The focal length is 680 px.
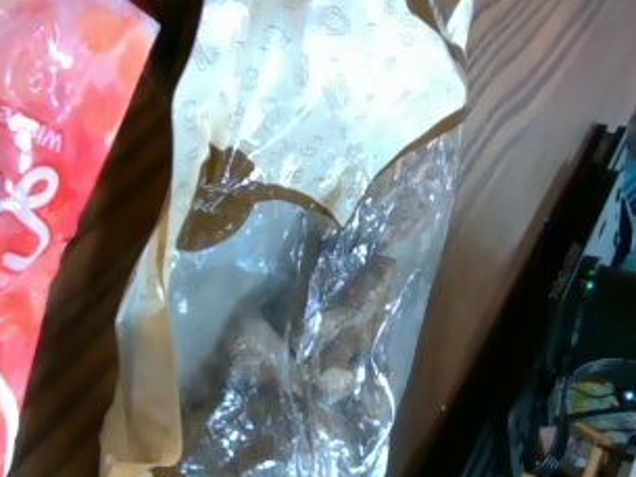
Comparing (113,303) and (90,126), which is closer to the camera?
(90,126)

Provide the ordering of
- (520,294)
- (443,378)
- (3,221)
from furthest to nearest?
(520,294) > (443,378) > (3,221)

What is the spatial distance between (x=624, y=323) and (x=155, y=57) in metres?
0.278

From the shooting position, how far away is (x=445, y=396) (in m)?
0.300

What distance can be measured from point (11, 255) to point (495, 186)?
24.8 centimetres

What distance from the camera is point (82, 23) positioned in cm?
8.6

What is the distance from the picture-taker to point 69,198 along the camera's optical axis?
9.0 cm

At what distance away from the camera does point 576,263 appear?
0.351 metres

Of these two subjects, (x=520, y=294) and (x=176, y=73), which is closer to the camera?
(x=176, y=73)

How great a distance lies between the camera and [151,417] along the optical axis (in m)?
0.129

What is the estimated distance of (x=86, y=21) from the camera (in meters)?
0.087

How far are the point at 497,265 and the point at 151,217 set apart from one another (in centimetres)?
22.1

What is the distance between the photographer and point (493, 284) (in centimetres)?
32.6

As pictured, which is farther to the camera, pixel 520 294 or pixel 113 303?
pixel 520 294

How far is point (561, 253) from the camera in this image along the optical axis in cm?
36.8

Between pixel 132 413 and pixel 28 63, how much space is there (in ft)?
0.232

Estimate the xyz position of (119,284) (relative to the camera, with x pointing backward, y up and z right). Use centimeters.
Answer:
(-13.9, -0.9, -3.9)

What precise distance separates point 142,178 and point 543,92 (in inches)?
9.88

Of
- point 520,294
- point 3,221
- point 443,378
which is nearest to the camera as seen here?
point 3,221

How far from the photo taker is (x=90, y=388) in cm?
13.7

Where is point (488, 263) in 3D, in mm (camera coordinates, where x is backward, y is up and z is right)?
(-317, -12, 82)

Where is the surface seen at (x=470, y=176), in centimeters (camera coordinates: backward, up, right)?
(-27.6, 2.6, 6.3)
